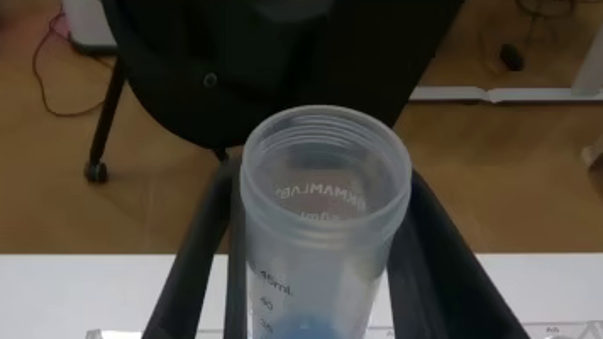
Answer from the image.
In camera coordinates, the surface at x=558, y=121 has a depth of 1.68 m.
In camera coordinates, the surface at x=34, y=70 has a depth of 1.71 m.
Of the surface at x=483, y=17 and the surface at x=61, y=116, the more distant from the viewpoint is the surface at x=483, y=17.
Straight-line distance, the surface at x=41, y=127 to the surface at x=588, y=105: 1.63 m.
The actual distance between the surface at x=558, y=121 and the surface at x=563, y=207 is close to 0.37 m.
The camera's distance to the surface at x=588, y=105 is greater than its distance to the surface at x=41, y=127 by 0.23 m.
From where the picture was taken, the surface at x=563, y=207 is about 1.41 m away.
